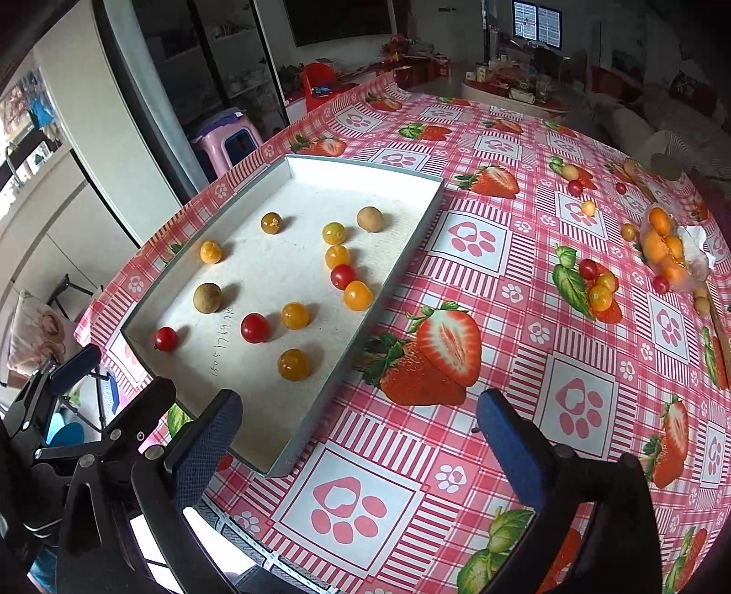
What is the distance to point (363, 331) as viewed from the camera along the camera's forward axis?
7.09 inches

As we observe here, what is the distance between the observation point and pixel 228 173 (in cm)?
28.8

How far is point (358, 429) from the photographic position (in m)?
0.170

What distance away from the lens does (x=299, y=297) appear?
8.99 inches

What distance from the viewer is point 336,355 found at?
19.7cm

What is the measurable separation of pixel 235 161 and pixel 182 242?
1265 millimetres

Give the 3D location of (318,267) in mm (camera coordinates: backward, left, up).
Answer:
(-243, 35, 39)

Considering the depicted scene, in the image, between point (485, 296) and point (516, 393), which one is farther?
point (485, 296)

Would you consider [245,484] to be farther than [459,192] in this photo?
No

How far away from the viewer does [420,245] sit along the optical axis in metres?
0.246

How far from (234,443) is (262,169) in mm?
333

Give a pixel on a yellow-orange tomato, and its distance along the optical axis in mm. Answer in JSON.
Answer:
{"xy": [293, 364], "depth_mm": 179}

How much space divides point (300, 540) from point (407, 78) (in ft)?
11.500

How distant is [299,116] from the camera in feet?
5.700

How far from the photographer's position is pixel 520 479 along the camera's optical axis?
6.4 cm

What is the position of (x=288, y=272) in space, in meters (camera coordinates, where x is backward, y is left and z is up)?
(-0.245, 0.063, 0.036)

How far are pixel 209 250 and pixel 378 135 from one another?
0.325 m

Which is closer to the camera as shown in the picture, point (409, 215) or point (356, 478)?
point (356, 478)
